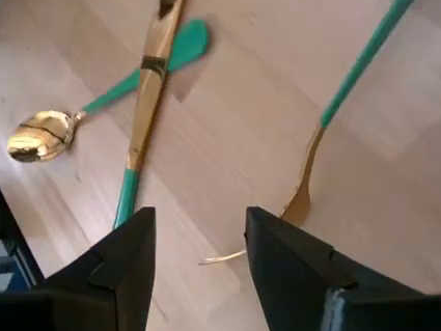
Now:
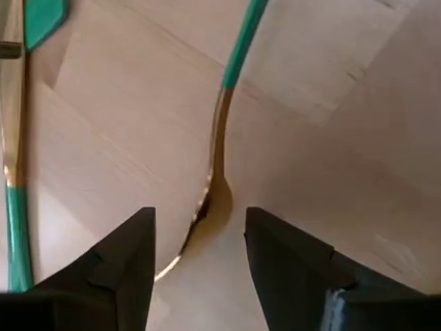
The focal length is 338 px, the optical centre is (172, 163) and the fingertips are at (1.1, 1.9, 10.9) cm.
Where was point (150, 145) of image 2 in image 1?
[252, 156]
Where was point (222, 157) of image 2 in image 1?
[309, 172]
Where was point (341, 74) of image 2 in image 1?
[411, 128]
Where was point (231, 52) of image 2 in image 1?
[332, 99]
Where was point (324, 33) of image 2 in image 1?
[403, 97]
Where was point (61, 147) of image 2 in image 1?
[177, 146]
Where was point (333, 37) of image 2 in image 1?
[409, 101]
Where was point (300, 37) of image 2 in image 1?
[385, 97]
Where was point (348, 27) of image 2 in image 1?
[422, 96]
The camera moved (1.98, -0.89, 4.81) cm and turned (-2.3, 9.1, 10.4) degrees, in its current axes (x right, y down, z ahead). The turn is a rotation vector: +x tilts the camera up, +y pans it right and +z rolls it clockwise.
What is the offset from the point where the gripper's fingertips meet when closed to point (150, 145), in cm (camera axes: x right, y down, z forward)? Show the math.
In image 1: (252, 156)
Lens distortion: small
Corrected for the turn = (252, 156) rotated by (2.3, -9.1, -10.4) degrees = (194, 134)
Disparity in x = 194 - 150 = 44 px
Pixels from centre = 194 - 172 = 22 px
Depth = (focal length * move right - pixels from centre * move ahead) / disparity = (338 * 1.98 - 22 * 4.81) / 44 = (669.24 - 105.82) / 44 = 563.42 / 44 = 12.8 cm
Right of the camera = (x - centre x) * depth / focal length = (150 - 172) * 12.8 / 338 = -0.8 cm
Down from the camera = (y - centre y) * depth / focal length = (145 - 163) * 12.8 / 338 = -0.7 cm
Offset = (right, down, depth) - fingertips = (-0.8, -0.7, 12.8) - (1.1, 1.9, 10.9) = (-1.9, -2.6, 1.9) cm
Between the fingers? no
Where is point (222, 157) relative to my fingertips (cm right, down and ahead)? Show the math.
In image 1: (309, 172)
Lens distortion: small
Corrected for the turn = (309, 172) rotated by (2.3, -9.1, -10.4) degrees = (248, 139)
Disparity in x = 248 - 222 = 26 px
Pixels from centre = 248 - 172 = 76 px
Depth = (focal length * move right - pixels from centre * move ahead) / disparity = (338 * 1.98 - 76 * 4.81) / 26 = (669.24 - 365.56) / 26 = 303.68 / 26 = 11.7 cm
Right of the camera = (x - centre x) * depth / focal length = (222 - 172) * 11.7 / 338 = 1.7 cm
Down from the camera = (y - centre y) * depth / focal length = (157 - 163) * 11.7 / 338 = -0.2 cm
Offset = (right, down, depth) - fingertips = (1.7, -0.2, 11.7) - (1.1, 1.9, 10.9) = (0.6, -2.1, 0.8) cm
Between the fingers? maybe
